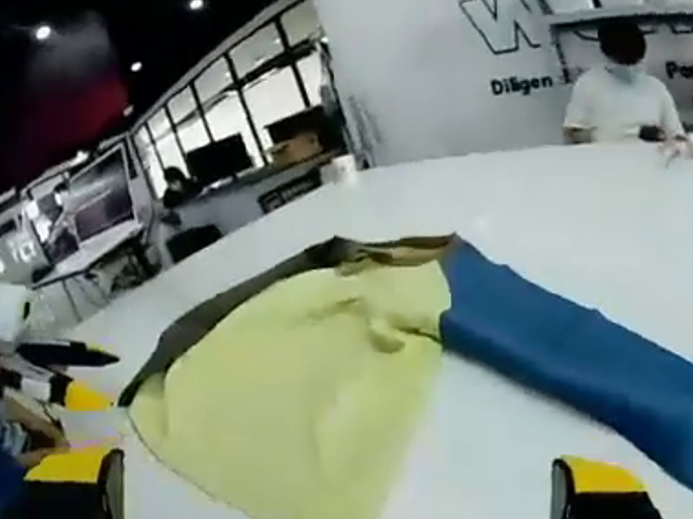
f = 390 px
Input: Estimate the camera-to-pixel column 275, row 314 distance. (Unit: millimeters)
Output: approximately 472 mm
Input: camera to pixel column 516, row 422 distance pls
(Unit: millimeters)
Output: approximately 224 mm
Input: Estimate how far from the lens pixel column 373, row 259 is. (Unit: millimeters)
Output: approximately 531 mm
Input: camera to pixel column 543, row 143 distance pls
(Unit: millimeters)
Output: approximately 2424 mm
